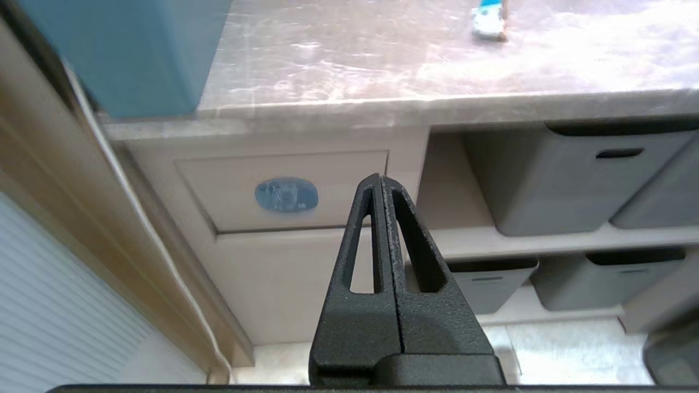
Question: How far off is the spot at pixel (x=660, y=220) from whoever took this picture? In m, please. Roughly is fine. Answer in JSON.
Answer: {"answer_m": 0.75}

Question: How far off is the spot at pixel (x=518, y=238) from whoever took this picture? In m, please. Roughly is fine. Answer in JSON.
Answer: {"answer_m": 0.78}

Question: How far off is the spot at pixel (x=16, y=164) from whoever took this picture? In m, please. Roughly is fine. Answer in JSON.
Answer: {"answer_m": 0.37}

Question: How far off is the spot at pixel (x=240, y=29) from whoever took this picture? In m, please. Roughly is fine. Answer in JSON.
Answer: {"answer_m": 0.50}

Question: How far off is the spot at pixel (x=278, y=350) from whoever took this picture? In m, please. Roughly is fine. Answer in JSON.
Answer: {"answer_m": 1.09}

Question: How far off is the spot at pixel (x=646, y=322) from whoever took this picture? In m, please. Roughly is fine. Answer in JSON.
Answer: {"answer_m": 1.00}

